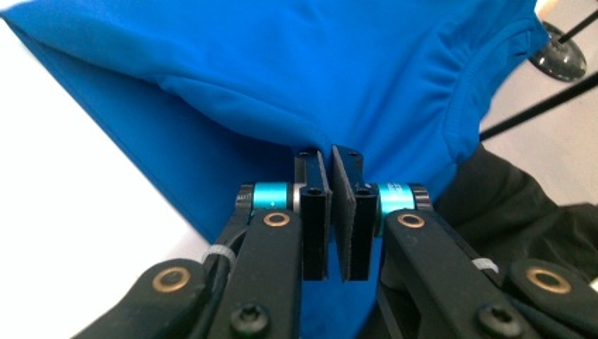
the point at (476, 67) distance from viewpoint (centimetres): 21
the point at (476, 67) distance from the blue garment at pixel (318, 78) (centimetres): 12
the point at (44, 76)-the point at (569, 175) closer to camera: point at (44, 76)
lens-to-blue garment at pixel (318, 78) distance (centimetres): 18
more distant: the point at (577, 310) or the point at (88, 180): point at (88, 180)
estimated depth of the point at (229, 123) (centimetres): 14
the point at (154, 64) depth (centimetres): 14
